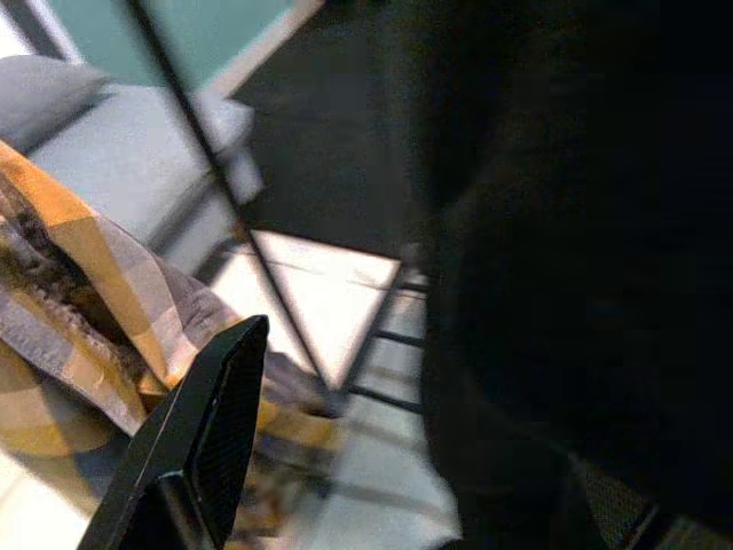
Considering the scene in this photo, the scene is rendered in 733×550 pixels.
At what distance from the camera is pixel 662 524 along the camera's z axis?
0.07 m

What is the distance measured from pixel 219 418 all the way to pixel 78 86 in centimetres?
106.2

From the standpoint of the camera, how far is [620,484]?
0.08 metres

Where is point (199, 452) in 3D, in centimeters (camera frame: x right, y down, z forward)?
(-2.6, 2.8, 7.2)

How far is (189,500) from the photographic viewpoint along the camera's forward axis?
6.8 centimetres

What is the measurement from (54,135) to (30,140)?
0.07m

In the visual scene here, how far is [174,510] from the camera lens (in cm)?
6.8

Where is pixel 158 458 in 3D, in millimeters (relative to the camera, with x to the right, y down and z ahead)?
(-31, 28, 69)

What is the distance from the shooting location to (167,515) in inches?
2.63

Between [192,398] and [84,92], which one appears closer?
[192,398]

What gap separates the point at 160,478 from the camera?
6.6 centimetres

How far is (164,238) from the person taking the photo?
80.1cm

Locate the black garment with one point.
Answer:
(551,228)

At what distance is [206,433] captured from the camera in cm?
7.4

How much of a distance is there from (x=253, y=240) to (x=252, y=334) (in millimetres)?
296
